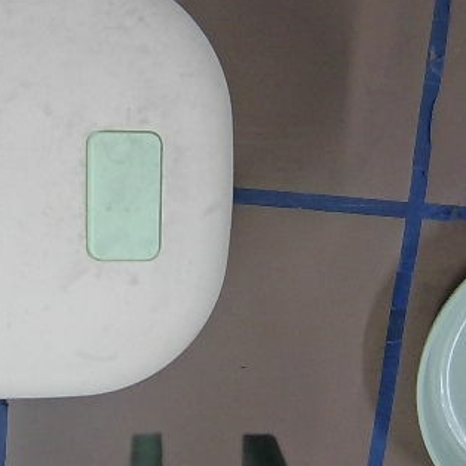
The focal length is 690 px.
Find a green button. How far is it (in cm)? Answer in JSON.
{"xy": [125, 161], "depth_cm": 23.3}
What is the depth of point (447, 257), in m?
0.426
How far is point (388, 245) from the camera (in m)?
0.425
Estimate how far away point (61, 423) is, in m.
0.445
